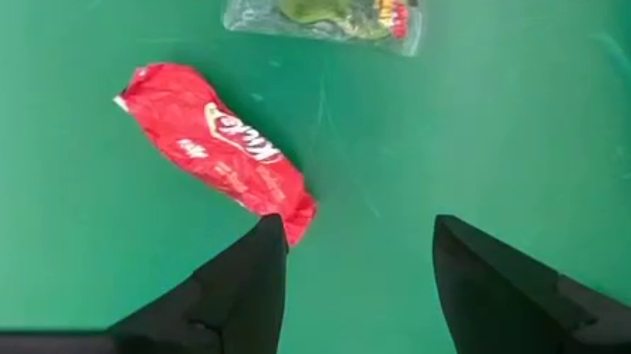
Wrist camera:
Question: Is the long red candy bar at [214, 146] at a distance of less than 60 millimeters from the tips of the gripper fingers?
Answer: Nope

